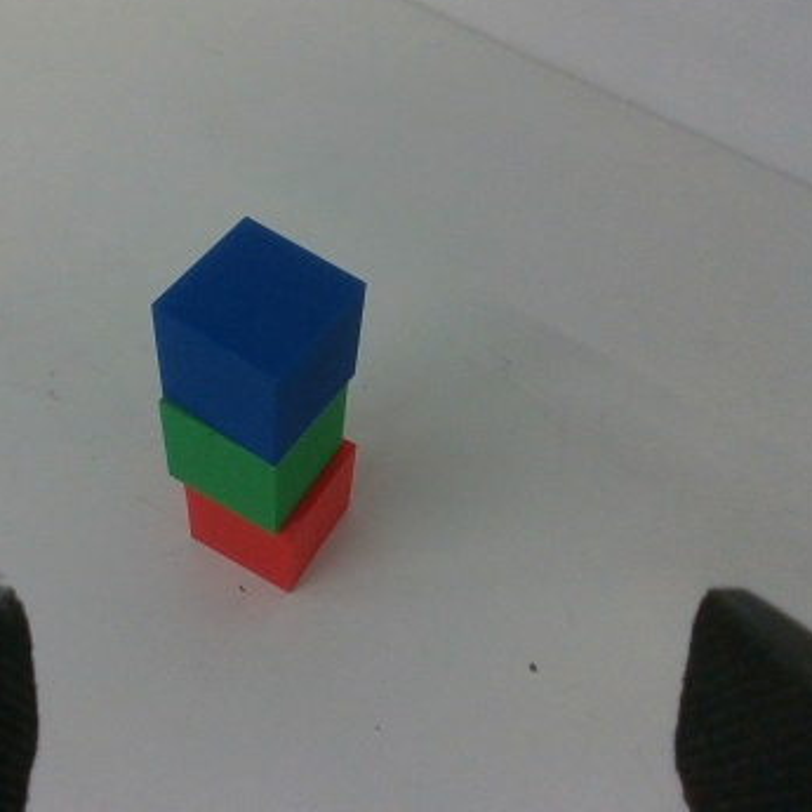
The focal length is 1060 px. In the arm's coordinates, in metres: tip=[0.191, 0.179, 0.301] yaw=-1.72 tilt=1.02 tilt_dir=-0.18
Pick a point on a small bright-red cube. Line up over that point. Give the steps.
Small bright-red cube: at (276, 554)
Going straight down, the gripper lands: below the picture
Gap right in the picture ≈ -0.002 m
Gap up in the picture ≈ 0.161 m
Picture right, in the arm's axes = (cos(yaw), sin(yaw)) = (cos(-1.72), sin(-1.72)) = (-0.149, -0.989)
Picture up, in the arm's axes = (-sin(yaw), cos(yaw)) = (0.989, -0.149)
Move = gap right × picture right + gap up × picture up = -0.002 × (-0.149, -0.989) + 0.161 × (0.989, -0.149) = (0.160, -0.022) m
Target = tip + move = (0.191, 0.179) + (0.160, -0.022) = (0.351, 0.157) m
Length of the move = √(0.160² + (-0.022)²) = 0.162 m
Lined up to begin with (within 0.02 m)? 0.162 ≥ 0.02, so no
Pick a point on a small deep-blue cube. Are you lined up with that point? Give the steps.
Small deep-blue cube: at (260, 309)
Going straight down, the gripper lands: below the picture
Gap right in the picture ≈ -0.012 m
Gap up in the picture ≈ 0.179 m
Picture right, in the arm's axes = (cos(yaw), sin(yaw)) = (cos(-1.72), sin(-1.72)) = (-0.149, -0.989)
Picture up, in the arm's axes = (-sin(yaw), cos(yaw)) = (0.989, -0.149)
Move = gap right × picture right + gap up × picture up = -0.012 × (-0.149, -0.989) + 0.179 × (0.989, -0.149) = (0.179, -0.015) m
Target = tip + move = (0.191, 0.179) + (0.179, -0.015) = (0.370, 0.164) m
Length of the move = √(0.179² + (-0.015)²) = 0.180 m
Lined up (within 0.02 m)? 0.180 ≥ 0.02, so no
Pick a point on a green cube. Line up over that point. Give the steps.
Green cube: at (255, 486)
Going straight down, the gripper lands: below the picture
Gap right in the picture ≈ -0.012 m
Gap up in the picture ≈ 0.159 m
Picture right, in the arm's axes = (cos(yaw), sin(yaw)) = (cos(-1.72), sin(-1.72)) = (-0.149, -0.989)
Picture up, in the arm's axes = (-sin(yaw), cos(yaw)) = (0.989, -0.149)
Move = gap right × picture right + gap up × picture up = -0.012 × (-0.149, -0.989) + 0.159 × (0.989, -0.149) = (0.159, -0.012) m
Target = tip + move = (0.191, 0.179) + (0.159, -0.012) = (0.350, 0.167) m
Length of the move = √(0.159² + (-0.012)²) = 0.159 m
Lined up to begin with (within 0.02 m)? 0.159 ≥ 0.02, so no
